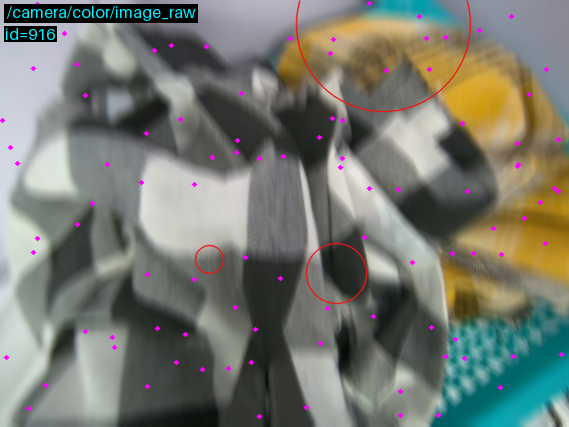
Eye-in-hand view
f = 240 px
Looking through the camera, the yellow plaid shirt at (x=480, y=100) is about 0.153 m away.
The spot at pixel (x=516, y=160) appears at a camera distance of 0.149 m.
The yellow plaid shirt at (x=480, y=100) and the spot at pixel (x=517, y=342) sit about 0.145 m from each other.
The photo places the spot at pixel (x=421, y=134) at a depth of 0.127 m.
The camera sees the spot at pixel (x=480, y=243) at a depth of 0.170 m.
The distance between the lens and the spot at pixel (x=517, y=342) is 0.169 m.
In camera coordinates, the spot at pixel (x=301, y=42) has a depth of 0.175 m.
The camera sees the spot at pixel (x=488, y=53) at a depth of 0.169 m.
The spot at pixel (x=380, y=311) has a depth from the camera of 0.149 m.
